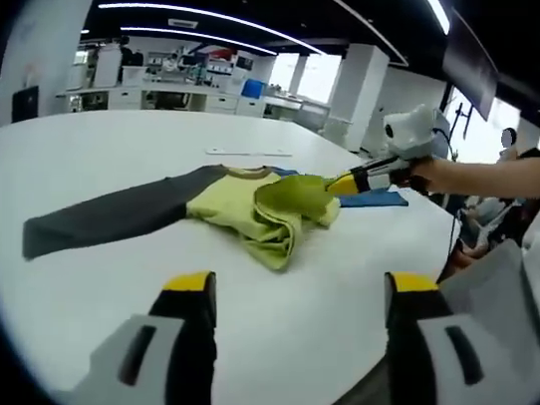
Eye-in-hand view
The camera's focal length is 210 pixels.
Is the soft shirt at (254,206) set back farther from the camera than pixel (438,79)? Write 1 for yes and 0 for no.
0
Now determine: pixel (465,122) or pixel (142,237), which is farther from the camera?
Pixel (465,122).
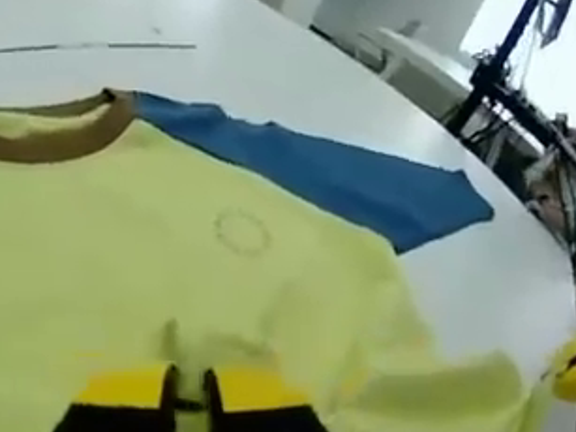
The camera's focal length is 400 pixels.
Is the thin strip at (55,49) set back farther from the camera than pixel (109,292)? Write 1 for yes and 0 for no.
1
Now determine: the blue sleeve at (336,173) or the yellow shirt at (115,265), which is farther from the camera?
The blue sleeve.
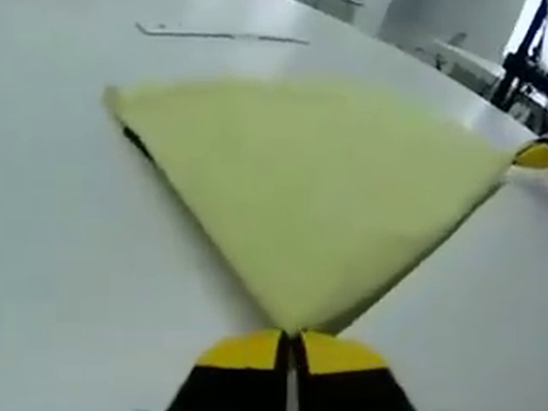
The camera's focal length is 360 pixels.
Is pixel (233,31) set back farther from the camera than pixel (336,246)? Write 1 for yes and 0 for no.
1
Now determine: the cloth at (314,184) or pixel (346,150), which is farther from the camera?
Pixel (346,150).
